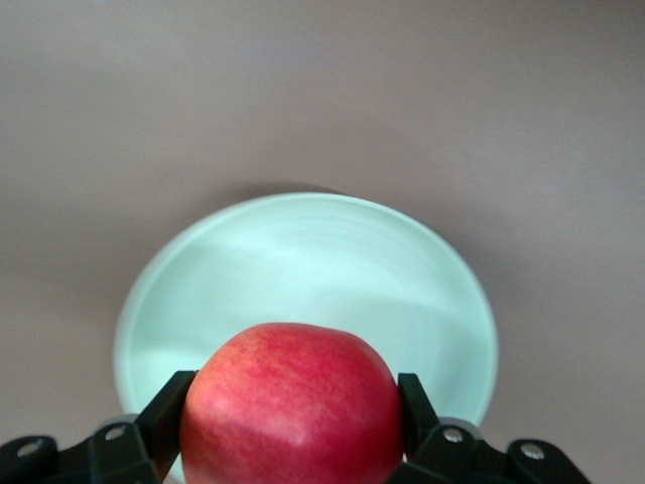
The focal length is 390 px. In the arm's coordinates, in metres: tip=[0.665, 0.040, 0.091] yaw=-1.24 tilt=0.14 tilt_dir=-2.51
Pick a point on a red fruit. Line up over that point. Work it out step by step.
Red fruit: pixel (294, 402)
Going straight down, the gripper lands at: (300, 310)
Gap right in the image ≈ 0.000 m
Gap up in the image ≈ 0.024 m (measured in the arm's xy plane; from this camera angle, the point appears below the landing spot)
Image right, in the arm's axes = (cos(yaw), sin(yaw)) = (cos(-1.24), sin(-1.24)) = (0.325, -0.946)
Image up, in the arm's axes = (-sin(yaw), cos(yaw)) = (0.946, 0.325)
Move = gap right * image right + gap up * image up = 0.000 * (0.325, -0.946) + 0.024 * (0.946, 0.325) = (0.023, 0.008) m
Target = tip + move = (0.665, 0.040) + (0.023, 0.008) = (0.688, 0.048) m
Length of the move = sqrt(0.023^2 + 0.008^2) = 0.024 m
Lined up already (within 0.02 m)? 0.024 >= 0.02, so no
